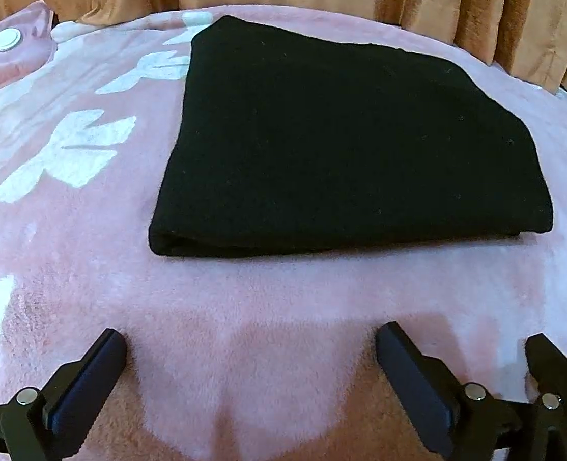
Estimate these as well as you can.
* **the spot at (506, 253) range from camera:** 15 centimetres
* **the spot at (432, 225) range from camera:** 14 centimetres
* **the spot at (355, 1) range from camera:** 36 centimetres
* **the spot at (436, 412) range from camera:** 7 centimetres
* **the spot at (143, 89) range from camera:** 23 centimetres
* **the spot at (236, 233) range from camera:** 12 centimetres
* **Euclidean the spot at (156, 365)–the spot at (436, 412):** 10 centimetres
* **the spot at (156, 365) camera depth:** 10 centimetres
